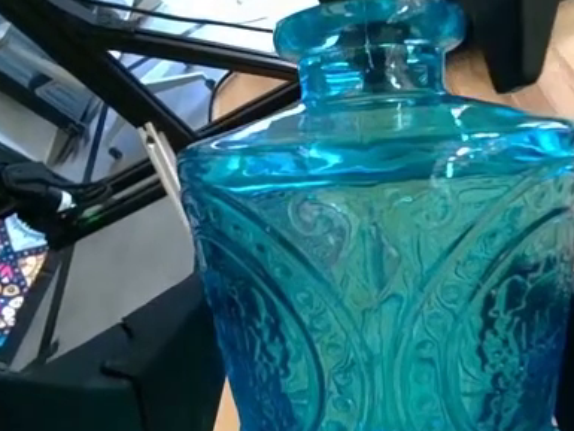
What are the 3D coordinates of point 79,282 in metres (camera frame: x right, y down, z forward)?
(-0.905, 0.292, 2.223)

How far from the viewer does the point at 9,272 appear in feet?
6.83

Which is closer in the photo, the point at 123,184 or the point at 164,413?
the point at 164,413

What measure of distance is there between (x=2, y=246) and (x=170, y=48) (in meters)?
1.94

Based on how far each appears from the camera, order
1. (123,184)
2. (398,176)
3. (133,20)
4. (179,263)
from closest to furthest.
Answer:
1. (398,176)
2. (133,20)
3. (123,184)
4. (179,263)

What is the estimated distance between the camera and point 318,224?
65 mm

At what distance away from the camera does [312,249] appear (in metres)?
0.07

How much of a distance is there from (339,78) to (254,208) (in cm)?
2.8

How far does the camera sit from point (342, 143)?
0.06m

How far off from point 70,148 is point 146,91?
2.77 metres

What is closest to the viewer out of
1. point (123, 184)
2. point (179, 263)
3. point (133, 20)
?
point (133, 20)

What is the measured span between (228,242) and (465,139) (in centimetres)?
3.6

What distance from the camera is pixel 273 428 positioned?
0.08 m

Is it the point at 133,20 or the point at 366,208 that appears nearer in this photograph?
the point at 366,208

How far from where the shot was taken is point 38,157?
283.6 cm

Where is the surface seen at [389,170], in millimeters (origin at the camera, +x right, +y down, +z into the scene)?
(13, -6, 61)

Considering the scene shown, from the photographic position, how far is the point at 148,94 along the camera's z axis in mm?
548

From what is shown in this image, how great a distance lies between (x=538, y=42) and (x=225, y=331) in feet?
0.23

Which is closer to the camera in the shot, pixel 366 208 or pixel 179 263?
pixel 366 208

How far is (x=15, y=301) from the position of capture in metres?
2.07

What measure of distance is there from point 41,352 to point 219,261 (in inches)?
90.90

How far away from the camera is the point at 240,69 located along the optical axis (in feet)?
1.67

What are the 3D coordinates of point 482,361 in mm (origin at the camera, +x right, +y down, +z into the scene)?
(29, 21, 69)
